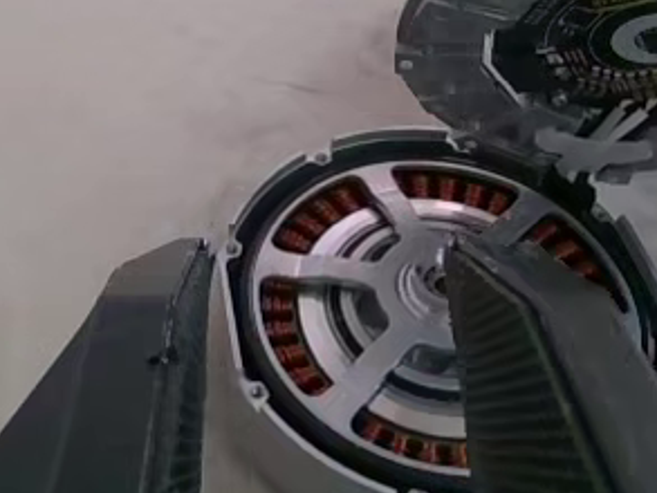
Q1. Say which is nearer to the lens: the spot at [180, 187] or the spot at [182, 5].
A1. The spot at [180, 187]

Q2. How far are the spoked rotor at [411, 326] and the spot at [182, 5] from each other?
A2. 16.0 cm

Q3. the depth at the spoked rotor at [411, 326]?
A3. 16.6 cm

